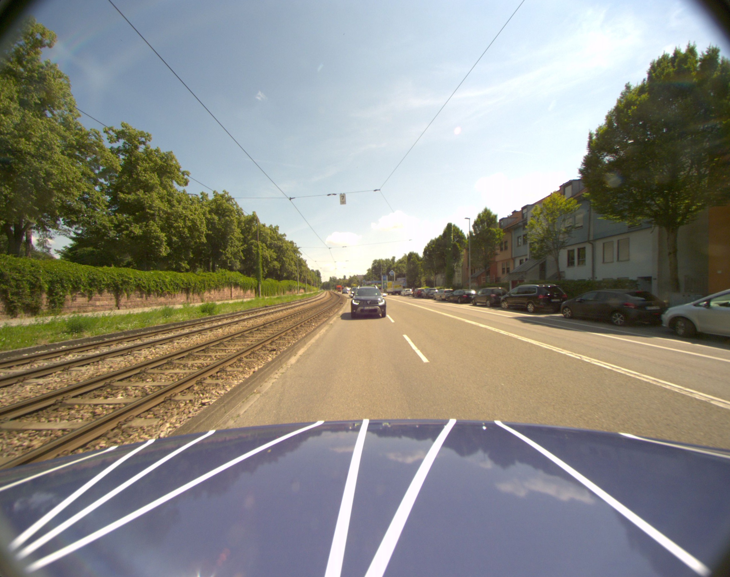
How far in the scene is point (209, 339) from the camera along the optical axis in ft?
28.6

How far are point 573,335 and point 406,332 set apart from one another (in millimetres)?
5545

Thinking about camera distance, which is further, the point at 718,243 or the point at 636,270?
the point at 636,270

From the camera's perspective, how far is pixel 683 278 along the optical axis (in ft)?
50.4

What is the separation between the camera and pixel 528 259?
2685 centimetres

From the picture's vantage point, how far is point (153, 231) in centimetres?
2073

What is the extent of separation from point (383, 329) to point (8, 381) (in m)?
9.10

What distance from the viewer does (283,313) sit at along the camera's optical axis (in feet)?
55.3

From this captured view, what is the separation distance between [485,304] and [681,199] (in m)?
12.4

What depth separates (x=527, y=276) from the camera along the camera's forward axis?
79.2 feet

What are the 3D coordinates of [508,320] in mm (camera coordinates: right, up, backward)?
(7017, -1432, -12686)

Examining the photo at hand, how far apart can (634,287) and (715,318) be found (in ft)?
32.6

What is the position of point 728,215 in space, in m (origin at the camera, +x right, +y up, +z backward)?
(18.37, 3.84, -13.02)

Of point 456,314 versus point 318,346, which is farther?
point 456,314

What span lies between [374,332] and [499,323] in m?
5.72

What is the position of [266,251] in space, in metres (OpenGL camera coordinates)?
(-19.11, 7.62, -48.75)

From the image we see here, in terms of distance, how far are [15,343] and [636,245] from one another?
1141 inches

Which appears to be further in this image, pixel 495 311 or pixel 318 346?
pixel 495 311

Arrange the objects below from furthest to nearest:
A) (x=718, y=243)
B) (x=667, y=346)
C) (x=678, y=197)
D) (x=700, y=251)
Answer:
(x=700, y=251)
(x=718, y=243)
(x=678, y=197)
(x=667, y=346)

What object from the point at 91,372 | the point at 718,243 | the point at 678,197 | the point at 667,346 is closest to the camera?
the point at 91,372

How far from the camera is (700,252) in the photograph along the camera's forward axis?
1529cm

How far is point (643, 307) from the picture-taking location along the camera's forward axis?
9953mm

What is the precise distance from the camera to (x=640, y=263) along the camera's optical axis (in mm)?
16620
